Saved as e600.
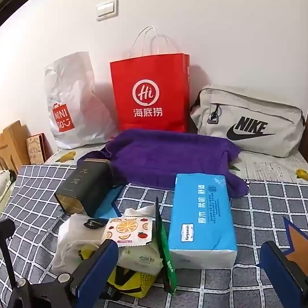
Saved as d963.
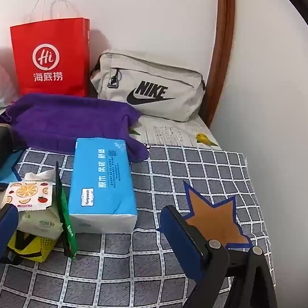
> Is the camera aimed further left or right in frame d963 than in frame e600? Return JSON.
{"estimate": "right"}
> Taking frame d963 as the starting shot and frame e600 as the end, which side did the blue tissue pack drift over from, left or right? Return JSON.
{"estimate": "left"}
